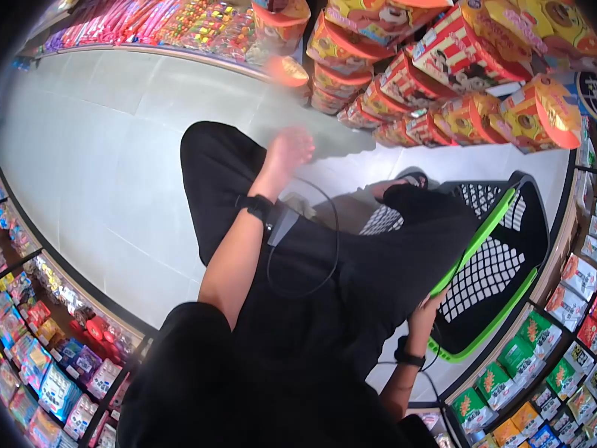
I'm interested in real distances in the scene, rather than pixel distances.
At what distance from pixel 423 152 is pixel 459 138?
637mm

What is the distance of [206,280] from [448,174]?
1.072 m

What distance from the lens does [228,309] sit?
30.5 centimetres

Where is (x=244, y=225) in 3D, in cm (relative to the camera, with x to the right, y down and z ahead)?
(-8.0, 0.2, 33.5)

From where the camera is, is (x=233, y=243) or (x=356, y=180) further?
(x=356, y=180)

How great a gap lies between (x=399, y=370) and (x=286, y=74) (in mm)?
736

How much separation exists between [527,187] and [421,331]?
0.573 metres

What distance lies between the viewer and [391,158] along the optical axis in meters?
0.893

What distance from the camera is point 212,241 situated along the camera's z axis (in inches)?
14.98

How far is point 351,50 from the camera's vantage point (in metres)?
0.257

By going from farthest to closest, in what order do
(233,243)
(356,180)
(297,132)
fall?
1. (356,180)
2. (297,132)
3. (233,243)

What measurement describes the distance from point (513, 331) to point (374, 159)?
1748mm

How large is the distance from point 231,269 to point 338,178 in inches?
26.10

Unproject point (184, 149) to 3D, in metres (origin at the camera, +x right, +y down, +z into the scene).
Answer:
(-0.225, -0.147, 0.396)

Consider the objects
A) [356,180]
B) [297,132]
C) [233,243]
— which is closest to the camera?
[233,243]

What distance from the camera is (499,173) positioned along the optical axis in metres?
0.894

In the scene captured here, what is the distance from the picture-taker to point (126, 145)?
905mm

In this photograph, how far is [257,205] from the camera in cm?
35.0

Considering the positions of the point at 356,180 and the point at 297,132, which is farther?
the point at 356,180

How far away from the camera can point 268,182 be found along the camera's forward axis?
1.194 ft

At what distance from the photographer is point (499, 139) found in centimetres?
26.7

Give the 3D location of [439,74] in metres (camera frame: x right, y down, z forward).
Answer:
(0.164, -0.184, 0.193)
